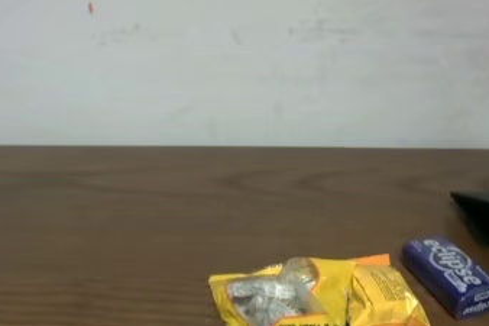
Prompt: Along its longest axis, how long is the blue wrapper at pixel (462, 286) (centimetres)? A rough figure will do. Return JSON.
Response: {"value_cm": 8}

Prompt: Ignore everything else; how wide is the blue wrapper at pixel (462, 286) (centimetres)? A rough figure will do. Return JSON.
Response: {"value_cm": 4}

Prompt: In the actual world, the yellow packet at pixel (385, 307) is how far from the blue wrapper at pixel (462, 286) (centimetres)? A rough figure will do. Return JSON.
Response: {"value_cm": 7}

